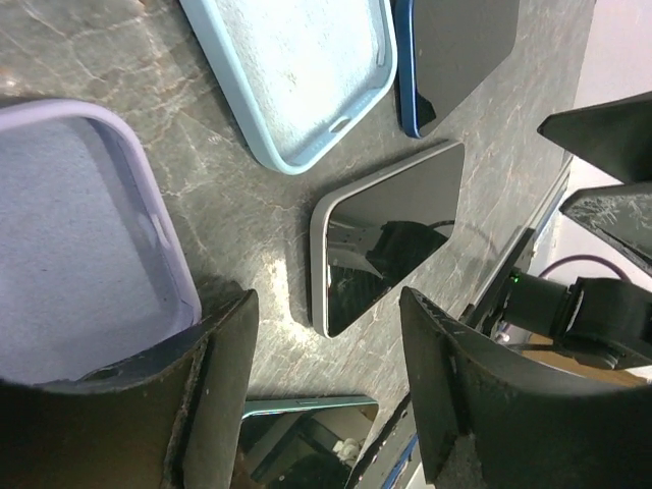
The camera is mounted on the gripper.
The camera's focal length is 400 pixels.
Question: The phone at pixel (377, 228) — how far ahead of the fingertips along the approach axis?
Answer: Roughly 5.0 cm

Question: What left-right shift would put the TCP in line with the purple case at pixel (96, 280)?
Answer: Left 6.1 cm

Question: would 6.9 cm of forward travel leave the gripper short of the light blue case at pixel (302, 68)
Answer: No

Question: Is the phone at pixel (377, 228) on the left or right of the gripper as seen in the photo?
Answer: Right

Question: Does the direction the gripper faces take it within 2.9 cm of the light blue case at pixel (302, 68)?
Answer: No

